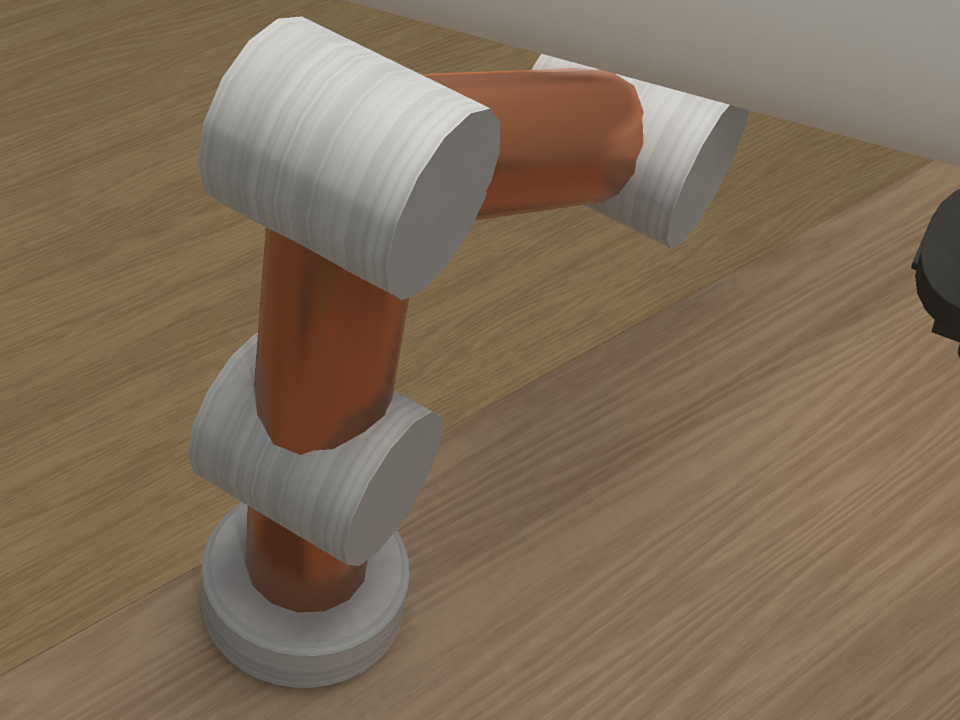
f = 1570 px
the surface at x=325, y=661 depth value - 702 millimetres
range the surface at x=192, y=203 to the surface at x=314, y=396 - 1358 millimetres
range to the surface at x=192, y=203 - 1914 millimetres
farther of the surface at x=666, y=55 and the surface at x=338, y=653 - the surface at x=338, y=653
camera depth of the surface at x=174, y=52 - 2108 millimetres
